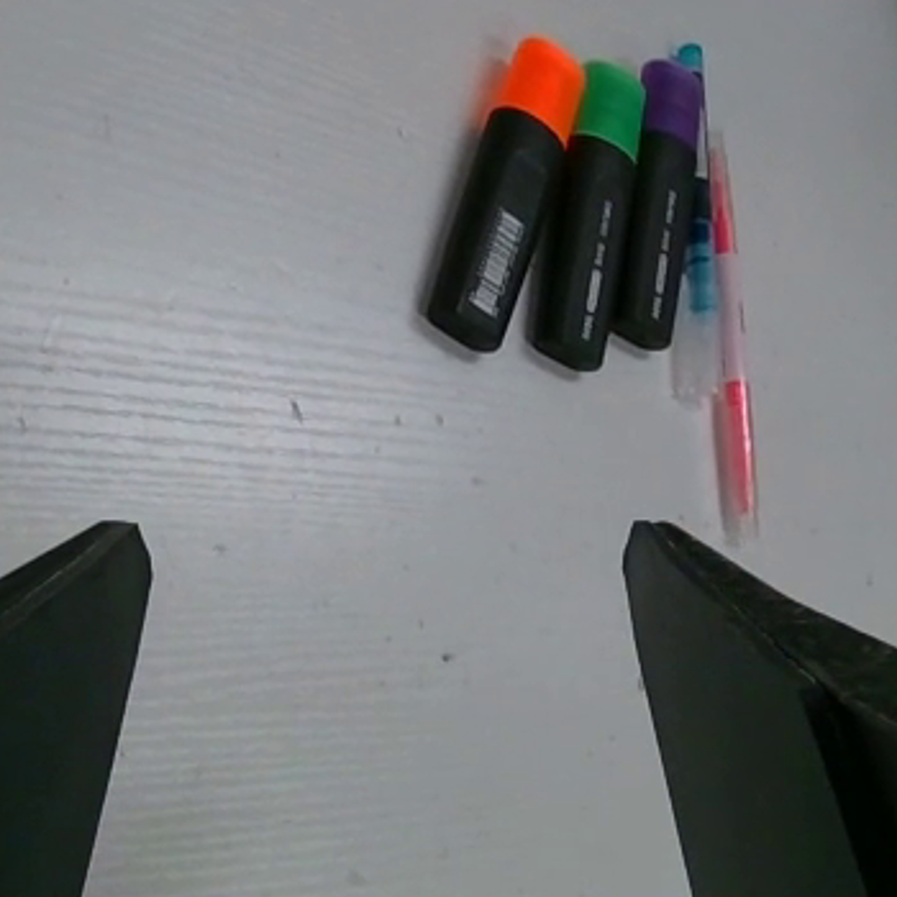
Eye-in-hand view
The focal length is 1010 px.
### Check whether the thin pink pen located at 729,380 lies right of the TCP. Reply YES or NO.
YES

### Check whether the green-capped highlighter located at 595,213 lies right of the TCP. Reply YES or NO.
YES

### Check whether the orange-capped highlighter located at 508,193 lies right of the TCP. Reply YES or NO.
YES

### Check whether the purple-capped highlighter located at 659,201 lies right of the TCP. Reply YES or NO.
YES

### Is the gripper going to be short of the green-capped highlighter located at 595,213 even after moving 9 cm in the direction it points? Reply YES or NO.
YES

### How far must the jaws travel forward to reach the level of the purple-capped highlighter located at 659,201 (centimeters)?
That'd be 18.0 cm.

